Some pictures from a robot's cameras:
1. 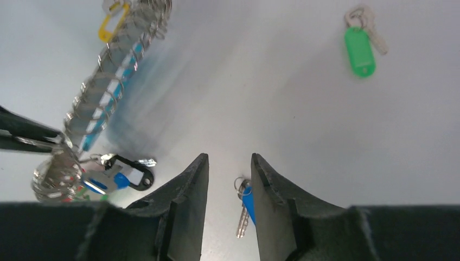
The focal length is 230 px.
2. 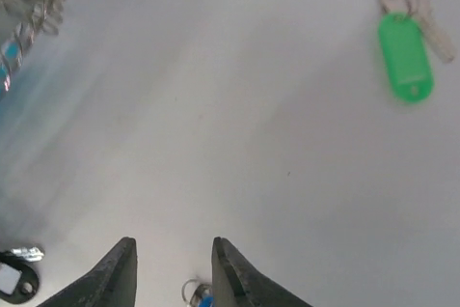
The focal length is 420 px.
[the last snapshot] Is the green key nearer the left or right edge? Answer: right
